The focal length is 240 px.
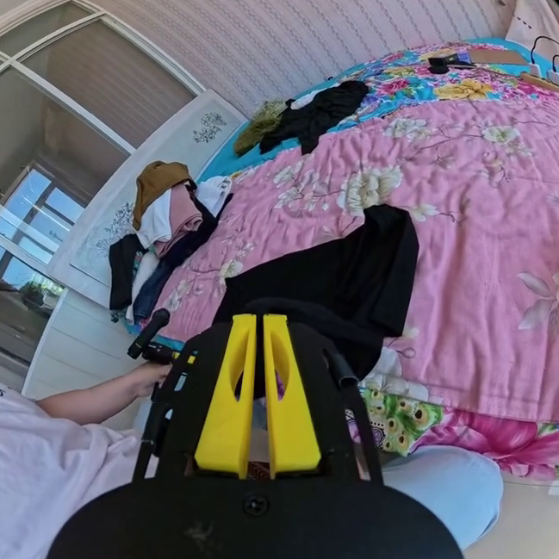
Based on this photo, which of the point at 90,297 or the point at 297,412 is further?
the point at 90,297

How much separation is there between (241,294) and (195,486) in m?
0.45

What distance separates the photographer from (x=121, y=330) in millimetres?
1166

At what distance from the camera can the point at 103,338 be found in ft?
3.59

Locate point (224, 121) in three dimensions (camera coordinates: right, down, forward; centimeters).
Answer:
(-38.6, -121.3, 163.1)

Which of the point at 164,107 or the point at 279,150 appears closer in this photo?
the point at 279,150

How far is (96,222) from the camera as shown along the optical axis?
1.03 metres

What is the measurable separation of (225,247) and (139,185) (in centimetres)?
44.2

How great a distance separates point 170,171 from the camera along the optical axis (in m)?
0.75

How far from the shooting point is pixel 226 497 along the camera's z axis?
0.04 metres

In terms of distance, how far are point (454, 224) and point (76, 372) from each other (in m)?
1.62

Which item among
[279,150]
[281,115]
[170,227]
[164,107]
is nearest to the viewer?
[170,227]

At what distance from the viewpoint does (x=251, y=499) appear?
39 mm

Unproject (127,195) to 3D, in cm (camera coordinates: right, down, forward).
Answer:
(-82.6, -49.7, 115.1)

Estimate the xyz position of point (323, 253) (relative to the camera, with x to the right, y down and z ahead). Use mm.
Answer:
(76, -46, 422)

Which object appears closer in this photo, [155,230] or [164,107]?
[155,230]

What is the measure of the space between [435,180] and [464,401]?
37.0cm

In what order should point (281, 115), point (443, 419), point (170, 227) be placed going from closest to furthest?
point (443, 419) < point (170, 227) < point (281, 115)

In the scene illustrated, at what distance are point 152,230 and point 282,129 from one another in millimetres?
718

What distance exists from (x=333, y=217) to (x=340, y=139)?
0.33 metres

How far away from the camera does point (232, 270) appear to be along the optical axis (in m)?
0.60

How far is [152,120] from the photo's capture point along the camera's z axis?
139.1 cm

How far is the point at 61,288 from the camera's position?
98.8 centimetres
